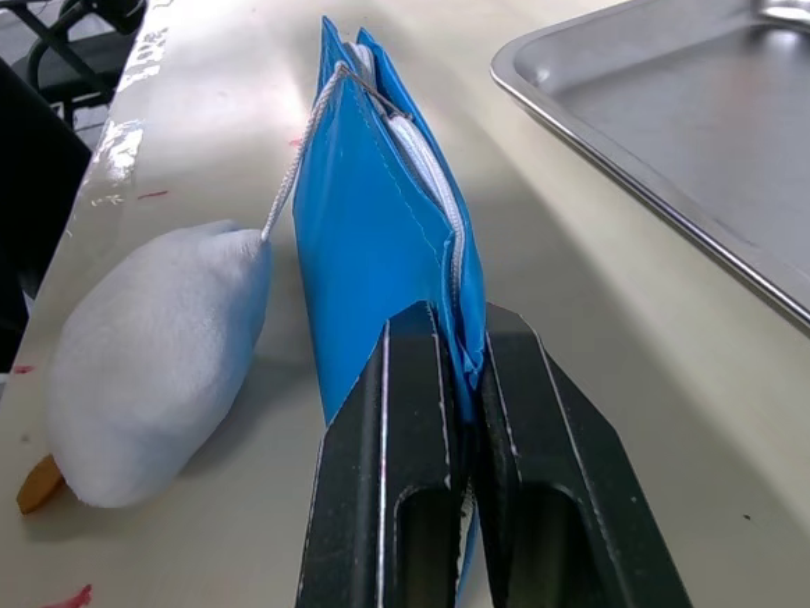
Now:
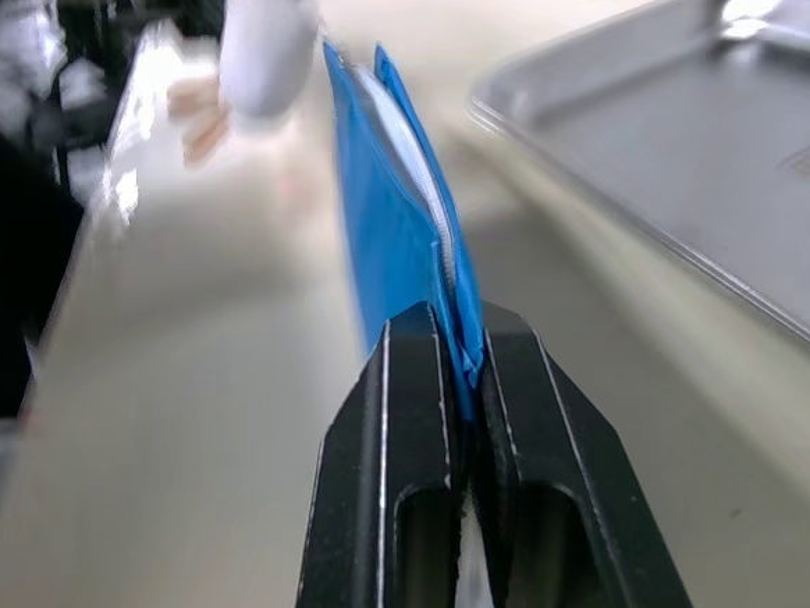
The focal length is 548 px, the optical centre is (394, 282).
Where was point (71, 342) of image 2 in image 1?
[59, 300]
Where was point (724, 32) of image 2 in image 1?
[768, 11]
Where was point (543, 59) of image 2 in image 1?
[571, 30]
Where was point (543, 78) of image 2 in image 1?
[569, 52]
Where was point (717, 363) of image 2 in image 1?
[737, 367]
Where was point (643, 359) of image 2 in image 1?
[658, 357]
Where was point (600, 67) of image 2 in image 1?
[631, 43]
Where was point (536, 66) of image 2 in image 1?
[563, 38]
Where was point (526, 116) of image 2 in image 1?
[548, 91]
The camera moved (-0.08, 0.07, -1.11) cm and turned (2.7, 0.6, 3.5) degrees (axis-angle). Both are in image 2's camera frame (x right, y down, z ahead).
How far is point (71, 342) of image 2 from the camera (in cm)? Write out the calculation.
Same point in image 1: (59, 300)
Lens distortion: small
Without the rotation = (59, 300) rotated by (-2.7, -0.6, -3.5) degrees = (52, 347)
Disparity in x = 52 - 71 = -19 px
Pixels from centre = 52 - 394 = -342 px
Depth = (focal length × move right - pixels from centre × move ahead) / disparity = (548 × (-0.08) - (-342) × (-1.11)) / (-19) = (-43.84 - 379.62) / (-19) = -423.46 / (-19) = 22.3 cm
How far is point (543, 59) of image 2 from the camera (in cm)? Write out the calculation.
Same point in image 1: (571, 30)
Lens distortion: small
Without the rotation = (571, 30) rotated by (-2.7, -0.6, -3.5) degrees = (547, 52)
Disparity in y = 52 - 59 = -7 px, too small to triangulate
Depth ≈ 30.1 cm
